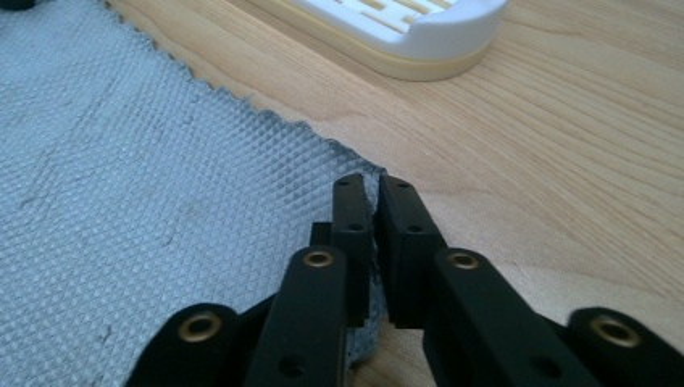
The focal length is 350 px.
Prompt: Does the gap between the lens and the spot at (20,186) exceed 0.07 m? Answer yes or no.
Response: Yes.

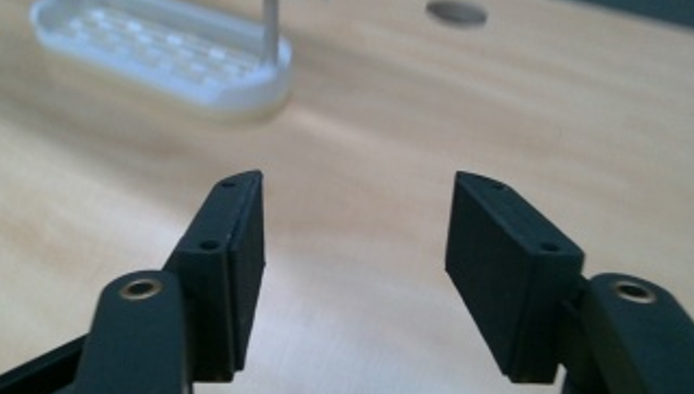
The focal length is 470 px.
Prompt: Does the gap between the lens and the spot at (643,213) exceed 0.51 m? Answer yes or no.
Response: No.

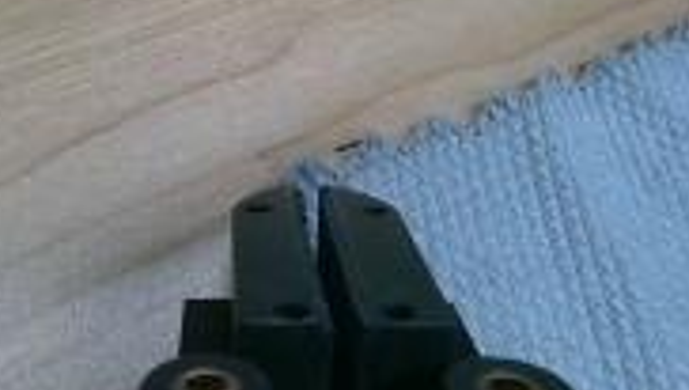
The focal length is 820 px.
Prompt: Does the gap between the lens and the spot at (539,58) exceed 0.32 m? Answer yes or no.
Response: No.

